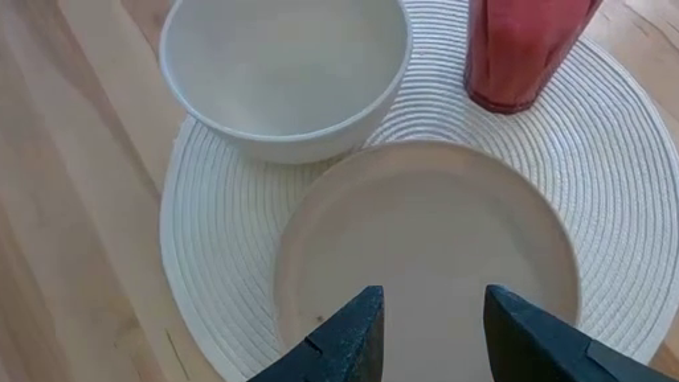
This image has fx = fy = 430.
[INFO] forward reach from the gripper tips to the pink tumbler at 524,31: 17.8 centimetres.
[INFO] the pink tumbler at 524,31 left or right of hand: Right.
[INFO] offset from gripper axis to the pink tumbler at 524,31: Right by 6.0 centimetres, up by 8.0 centimetres.
